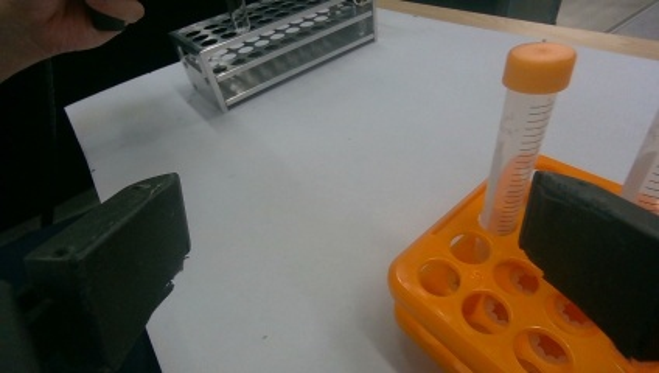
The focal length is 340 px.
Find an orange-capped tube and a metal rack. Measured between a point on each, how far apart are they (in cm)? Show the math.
Orange-capped tube: at (538, 69), depth: about 11.0 cm
Metal rack: at (305, 30), depth: about 41.6 cm
Difference in the image plane: about 18.3 cm
Depth difference = 41.6 - 11.0 = 30.6 cm
Straight-line distance = sqrt(difference in the image plane^2 + depth difference^2) = sqrt(18.3^2 + 30.6^2) = 35.7 cm
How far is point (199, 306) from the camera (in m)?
0.211
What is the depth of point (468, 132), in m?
0.297
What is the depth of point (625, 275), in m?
0.061
